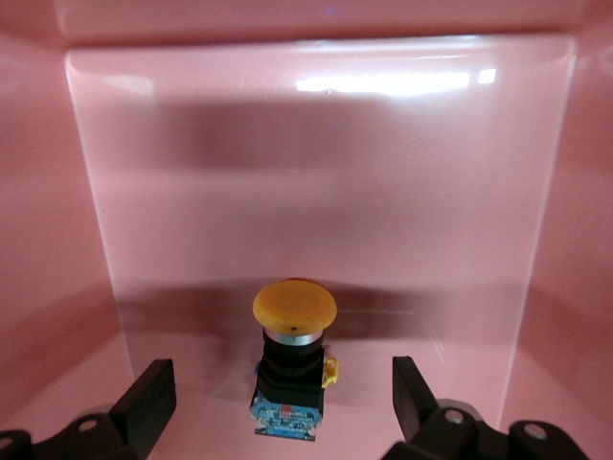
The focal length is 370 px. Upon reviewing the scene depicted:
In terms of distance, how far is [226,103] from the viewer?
0.163m

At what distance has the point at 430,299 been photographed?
187mm

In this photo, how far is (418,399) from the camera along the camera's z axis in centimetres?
11.7

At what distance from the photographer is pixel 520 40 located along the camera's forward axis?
145 mm

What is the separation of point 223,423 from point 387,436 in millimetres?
99

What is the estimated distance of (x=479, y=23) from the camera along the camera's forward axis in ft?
0.433

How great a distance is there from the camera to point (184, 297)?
0.198 m

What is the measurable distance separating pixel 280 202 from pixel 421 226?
0.068 m

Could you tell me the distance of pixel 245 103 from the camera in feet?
0.532

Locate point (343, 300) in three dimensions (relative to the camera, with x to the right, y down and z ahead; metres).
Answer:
(0.018, 0.035, 0.191)

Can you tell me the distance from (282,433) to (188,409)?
71mm

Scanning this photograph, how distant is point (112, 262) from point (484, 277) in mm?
189

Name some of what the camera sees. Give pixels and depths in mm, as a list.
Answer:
- pink bin [316, 172]: 170 mm
- button [289, 359]: 176 mm

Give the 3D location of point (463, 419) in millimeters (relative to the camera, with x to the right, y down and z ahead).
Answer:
(43, 52, 102)

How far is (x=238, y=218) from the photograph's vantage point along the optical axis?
0.592ft

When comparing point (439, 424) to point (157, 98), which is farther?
point (157, 98)

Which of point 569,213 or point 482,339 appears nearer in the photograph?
point 569,213

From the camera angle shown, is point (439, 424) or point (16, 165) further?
point (16, 165)
